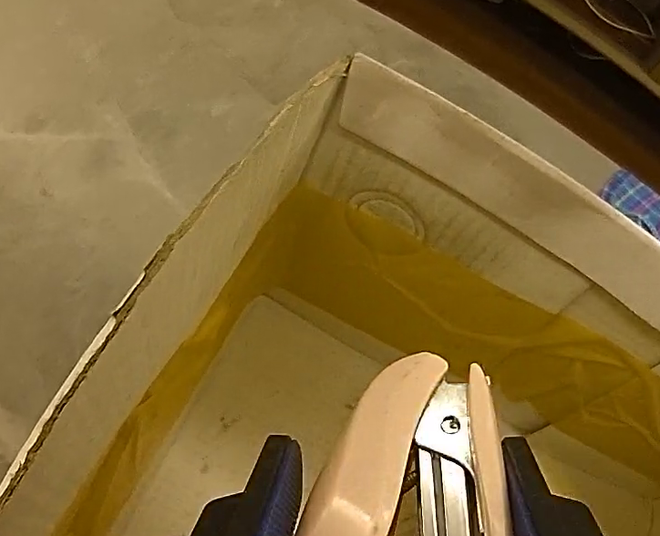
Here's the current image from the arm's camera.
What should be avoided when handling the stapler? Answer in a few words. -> Squeezing it hard enough to fire a staple.
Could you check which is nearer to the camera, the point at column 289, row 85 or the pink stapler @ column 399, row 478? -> the pink stapler @ column 399, row 478
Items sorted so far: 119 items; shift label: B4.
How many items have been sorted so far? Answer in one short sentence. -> So far, 119 items have been sorted.
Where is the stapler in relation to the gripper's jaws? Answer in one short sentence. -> The stapler is between the gripper's two dark jaws.
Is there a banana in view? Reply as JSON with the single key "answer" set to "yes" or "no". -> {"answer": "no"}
